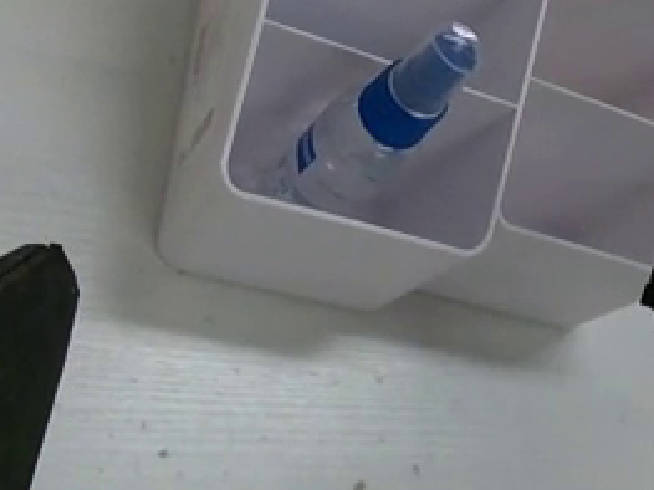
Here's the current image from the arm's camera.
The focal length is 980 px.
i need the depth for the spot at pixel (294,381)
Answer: about 35.1 centimetres
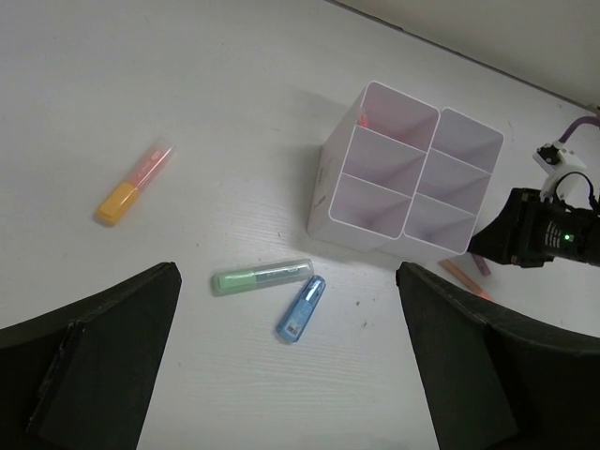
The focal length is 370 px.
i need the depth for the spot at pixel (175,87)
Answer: about 46.0 centimetres
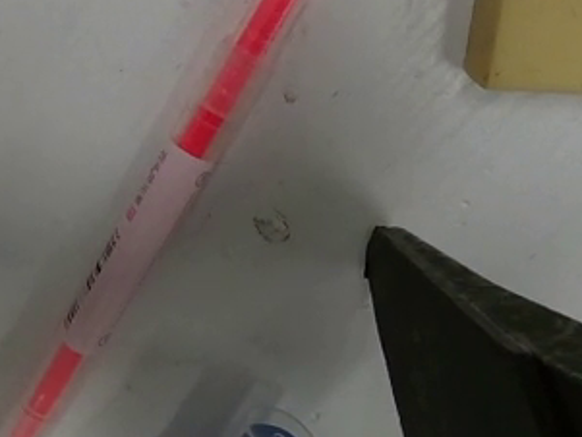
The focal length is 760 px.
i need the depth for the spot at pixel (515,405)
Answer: about 8.8 centimetres
